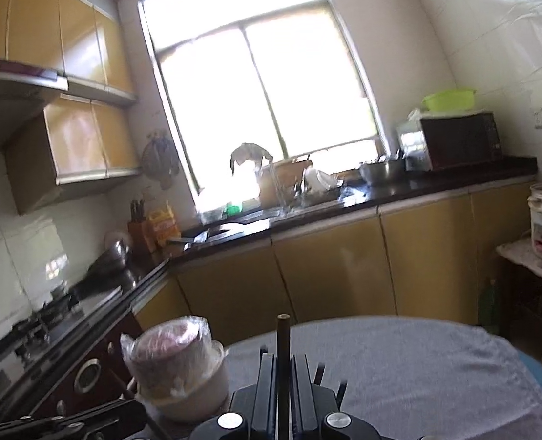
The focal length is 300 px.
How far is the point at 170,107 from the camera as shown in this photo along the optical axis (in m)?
1.69

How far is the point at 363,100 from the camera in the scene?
1.61m

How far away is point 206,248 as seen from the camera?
45.80 inches

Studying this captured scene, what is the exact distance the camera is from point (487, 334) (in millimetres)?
409

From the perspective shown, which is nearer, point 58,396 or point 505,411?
point 505,411

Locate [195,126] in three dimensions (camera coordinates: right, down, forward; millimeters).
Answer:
(-451, -579, 1721)

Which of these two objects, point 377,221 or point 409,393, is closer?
point 409,393

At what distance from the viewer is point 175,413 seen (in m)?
0.41

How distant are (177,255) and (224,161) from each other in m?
0.74

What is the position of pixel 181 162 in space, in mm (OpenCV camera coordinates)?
(-514, -352, 1688)

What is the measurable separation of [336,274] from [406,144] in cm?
83.6

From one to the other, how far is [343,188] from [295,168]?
0.963 feet

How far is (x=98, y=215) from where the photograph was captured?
5.221 ft

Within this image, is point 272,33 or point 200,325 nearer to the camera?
point 200,325

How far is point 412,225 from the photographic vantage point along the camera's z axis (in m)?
1.08

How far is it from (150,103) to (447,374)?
1891 millimetres

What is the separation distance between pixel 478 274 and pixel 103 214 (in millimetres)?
2025

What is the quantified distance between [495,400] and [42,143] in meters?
1.53

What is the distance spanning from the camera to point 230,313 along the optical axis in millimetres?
1190

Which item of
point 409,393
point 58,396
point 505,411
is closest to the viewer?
point 505,411

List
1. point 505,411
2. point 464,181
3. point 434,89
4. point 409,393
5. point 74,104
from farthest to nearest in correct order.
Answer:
point 434,89, point 74,104, point 464,181, point 409,393, point 505,411

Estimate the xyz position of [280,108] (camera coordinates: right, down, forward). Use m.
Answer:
(0.048, -0.655, 1.666)

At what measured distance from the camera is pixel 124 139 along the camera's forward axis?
61.58 inches
